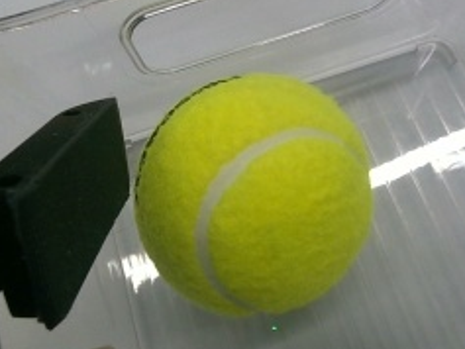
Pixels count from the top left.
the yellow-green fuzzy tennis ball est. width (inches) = 2.1
